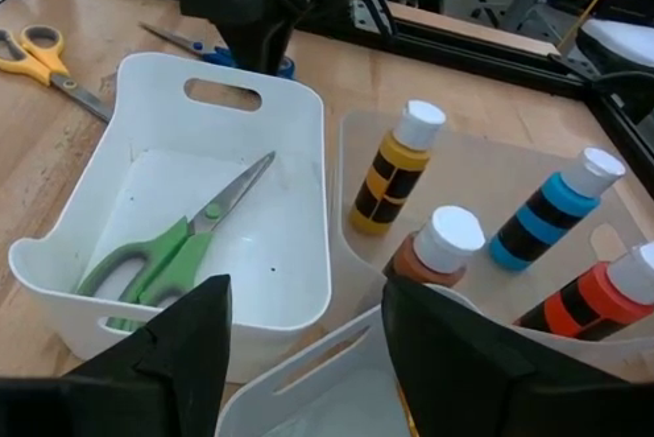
Needed: the hand-frame displacement taking the fingertips to the yellow-handled scissors. -> 22.4 centimetres to the left / 5.7 centimetres up / 31.2 centimetres forward
